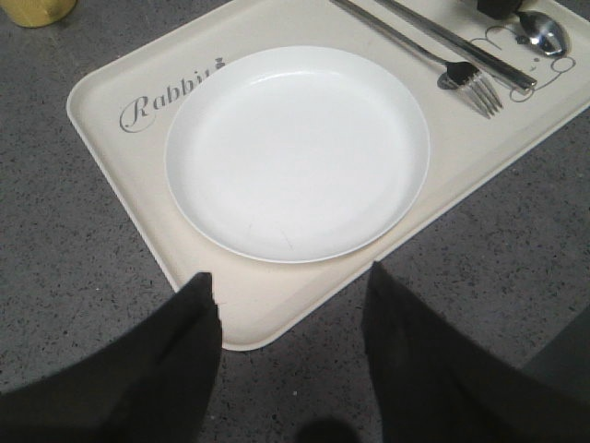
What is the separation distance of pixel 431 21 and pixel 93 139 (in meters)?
0.293

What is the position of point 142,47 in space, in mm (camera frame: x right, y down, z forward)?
(-129, -129, 383)

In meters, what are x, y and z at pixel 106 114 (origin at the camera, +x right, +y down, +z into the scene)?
(-0.151, -0.069, 0.363)

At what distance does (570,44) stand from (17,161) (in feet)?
1.445

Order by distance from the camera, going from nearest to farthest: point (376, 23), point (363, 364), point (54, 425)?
point (54, 425) → point (363, 364) → point (376, 23)

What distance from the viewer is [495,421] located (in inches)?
2.44

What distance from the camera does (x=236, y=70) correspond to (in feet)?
1.169

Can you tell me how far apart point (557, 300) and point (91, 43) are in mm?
416

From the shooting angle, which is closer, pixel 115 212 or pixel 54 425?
pixel 54 425

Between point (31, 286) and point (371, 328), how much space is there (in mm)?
265

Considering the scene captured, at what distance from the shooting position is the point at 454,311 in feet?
0.879

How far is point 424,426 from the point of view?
0.269 ft

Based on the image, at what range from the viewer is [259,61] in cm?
36.1

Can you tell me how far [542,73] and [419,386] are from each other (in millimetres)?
340

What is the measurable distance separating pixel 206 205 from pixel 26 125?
6.90 inches

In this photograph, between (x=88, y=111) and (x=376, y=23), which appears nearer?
(x=88, y=111)

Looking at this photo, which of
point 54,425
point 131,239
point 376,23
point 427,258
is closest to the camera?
point 54,425

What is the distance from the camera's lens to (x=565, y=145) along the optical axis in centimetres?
31.7

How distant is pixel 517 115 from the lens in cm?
33.2

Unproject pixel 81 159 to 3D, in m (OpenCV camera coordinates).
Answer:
(-0.163, -0.032, 0.346)

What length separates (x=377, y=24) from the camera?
388 millimetres

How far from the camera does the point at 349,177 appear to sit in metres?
0.317
